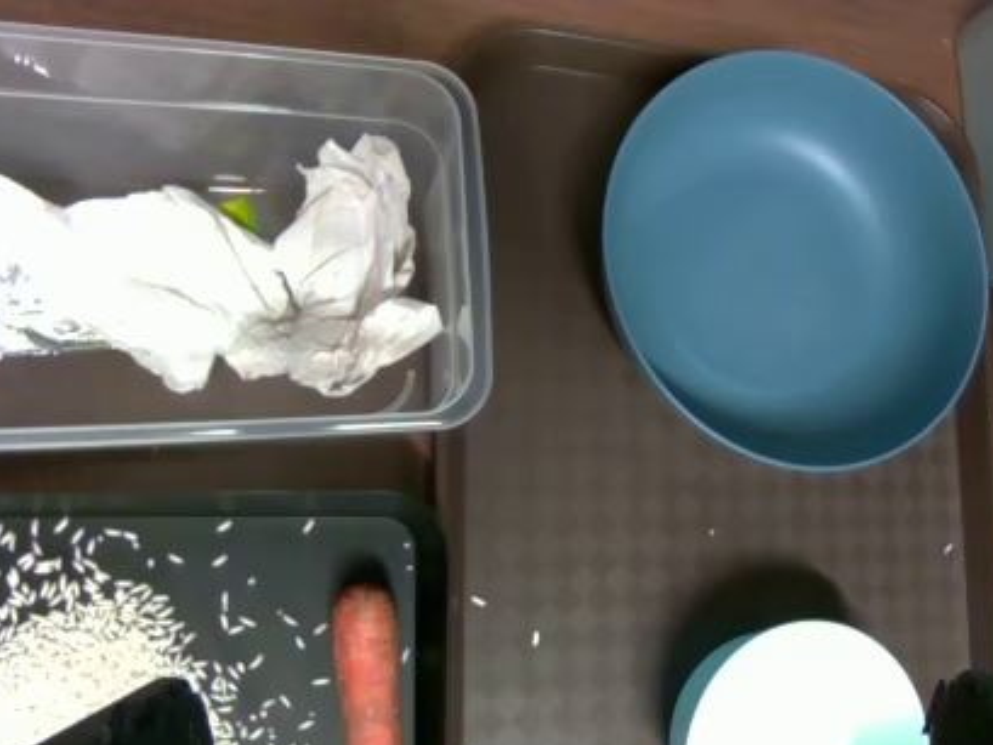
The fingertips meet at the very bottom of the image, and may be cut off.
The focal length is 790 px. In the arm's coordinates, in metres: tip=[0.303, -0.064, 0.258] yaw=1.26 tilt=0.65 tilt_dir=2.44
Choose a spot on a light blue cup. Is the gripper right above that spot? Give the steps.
Light blue cup: pixel (797, 717)
Where the gripper would land: (394, 598)
Error right in the image ≈ 0.200 m
Error up in the image ≈ -0.061 m
Image right, in the arm's axes = (cos(yaw), sin(yaw)) = (cos(1.26), sin(1.26)) = (0.306, 0.952)
Image up, in the arm's axes = (-sin(yaw), cos(yaw)) = (-0.952, 0.306)
Move = error right × image right + error up × image up = 0.200 × (0.306, 0.952) + (-0.061) × (-0.952, 0.306) = (0.119, 0.172) m
New position = tip + move = (0.303, -0.064) + (0.119, 0.172) = (0.422, 0.108) m
Distance to move = √(0.119² + 0.172²) = 0.209 m
Lined up (within 0.02 m)? 0.209 ≥ 0.02, so no
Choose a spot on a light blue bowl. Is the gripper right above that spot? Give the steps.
Light blue bowl: pixel (792, 243)
Where the gripper would land: (394, 598)
Error right in the image ≈ 0.203 m
Error up in the image ≈ 0.185 m
Image right, in the arm's axes = (cos(yaw), sin(yaw)) = (cos(1.26), sin(1.26)) = (0.306, 0.952)
Image up, in the arm's axes = (-sin(yaw), cos(yaw)) = (-0.952, 0.306)
Move = error right × image right + error up × image up = 0.203 × (0.306, 0.952) + 0.185 × (-0.952, 0.306) = (-0.114, 0.250) m
New position = tip + move = (0.303, -0.064) + (-0.114, 0.250) = (0.189, 0.186) m
Distance to move = √((-0.114)² + 0.250²) = 0.275 m
Lined up (within 0.02 m)? 0.275 ≥ 0.02, so no
